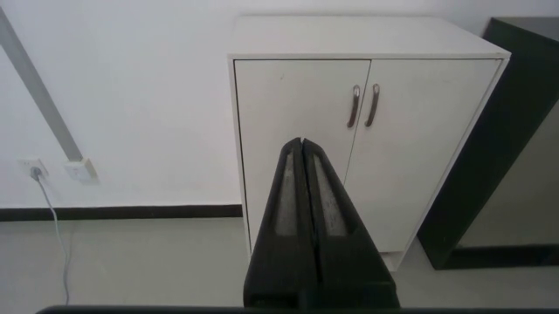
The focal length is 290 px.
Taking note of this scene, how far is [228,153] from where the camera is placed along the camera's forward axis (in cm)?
94.6

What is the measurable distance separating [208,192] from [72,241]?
1.738ft

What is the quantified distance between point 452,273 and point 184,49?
44.25 inches

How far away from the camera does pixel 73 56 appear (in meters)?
0.725

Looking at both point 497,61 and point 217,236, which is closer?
point 497,61

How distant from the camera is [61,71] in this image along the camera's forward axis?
0.745 m

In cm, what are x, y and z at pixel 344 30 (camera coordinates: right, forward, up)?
(13.5, 59.1, 27.2)

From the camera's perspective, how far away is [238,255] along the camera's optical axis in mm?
1020

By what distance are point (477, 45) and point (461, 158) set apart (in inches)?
15.45

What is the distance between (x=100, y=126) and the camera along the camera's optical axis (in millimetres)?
857

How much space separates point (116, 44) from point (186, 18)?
19.2 centimetres

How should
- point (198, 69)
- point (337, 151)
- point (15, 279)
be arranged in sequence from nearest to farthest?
point (337, 151), point (198, 69), point (15, 279)

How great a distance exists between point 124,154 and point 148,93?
0.827 ft

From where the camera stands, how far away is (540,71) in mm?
595

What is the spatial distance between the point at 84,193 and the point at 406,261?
118.2cm

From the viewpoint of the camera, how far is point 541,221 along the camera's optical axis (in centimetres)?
87.1

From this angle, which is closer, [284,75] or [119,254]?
[284,75]

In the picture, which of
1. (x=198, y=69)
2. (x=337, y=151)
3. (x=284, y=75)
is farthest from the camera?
(x=198, y=69)

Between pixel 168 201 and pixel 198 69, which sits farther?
pixel 168 201

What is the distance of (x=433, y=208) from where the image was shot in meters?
0.961

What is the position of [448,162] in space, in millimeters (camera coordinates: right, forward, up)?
(392, 662, -3)

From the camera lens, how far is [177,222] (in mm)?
1111

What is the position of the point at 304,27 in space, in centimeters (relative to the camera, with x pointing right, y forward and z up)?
(5.2, 59.9, 28.1)
